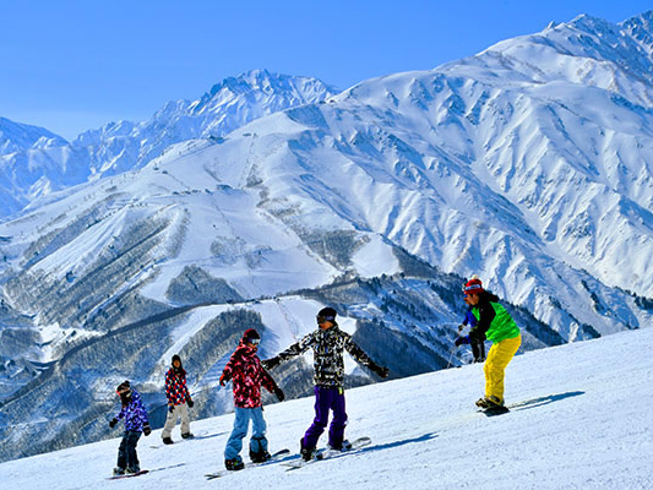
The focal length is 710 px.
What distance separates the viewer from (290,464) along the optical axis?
13.6 m

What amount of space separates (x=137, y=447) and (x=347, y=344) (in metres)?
12.1

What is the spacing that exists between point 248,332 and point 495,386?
5.11 meters

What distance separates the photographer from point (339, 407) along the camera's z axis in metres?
13.6

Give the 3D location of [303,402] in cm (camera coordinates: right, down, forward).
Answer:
(-85, 574, 2594)

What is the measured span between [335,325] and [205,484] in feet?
13.1

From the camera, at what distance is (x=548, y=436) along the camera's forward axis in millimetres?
11512

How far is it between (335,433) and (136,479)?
5.43 metres

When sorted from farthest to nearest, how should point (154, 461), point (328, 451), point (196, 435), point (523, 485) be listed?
point (196, 435) → point (154, 461) → point (328, 451) → point (523, 485)

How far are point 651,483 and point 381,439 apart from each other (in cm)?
722

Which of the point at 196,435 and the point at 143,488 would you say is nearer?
the point at 143,488

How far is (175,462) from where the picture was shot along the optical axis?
704 inches

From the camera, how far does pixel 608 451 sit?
32.6ft

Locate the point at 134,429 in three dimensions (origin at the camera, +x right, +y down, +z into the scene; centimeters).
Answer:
(-495, 476, 1814)

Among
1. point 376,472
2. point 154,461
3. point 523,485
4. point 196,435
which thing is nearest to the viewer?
point 523,485

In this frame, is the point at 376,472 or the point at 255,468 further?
the point at 255,468

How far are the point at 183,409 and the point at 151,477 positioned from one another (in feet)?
20.5

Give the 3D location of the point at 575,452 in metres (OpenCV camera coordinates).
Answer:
(3.49, 2.92, 10.23)

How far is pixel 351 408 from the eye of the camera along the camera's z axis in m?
21.3

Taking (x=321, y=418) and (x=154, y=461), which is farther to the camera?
(x=154, y=461)

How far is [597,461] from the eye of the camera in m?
9.58

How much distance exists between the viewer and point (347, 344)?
44.3ft

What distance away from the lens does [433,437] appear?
13.7m
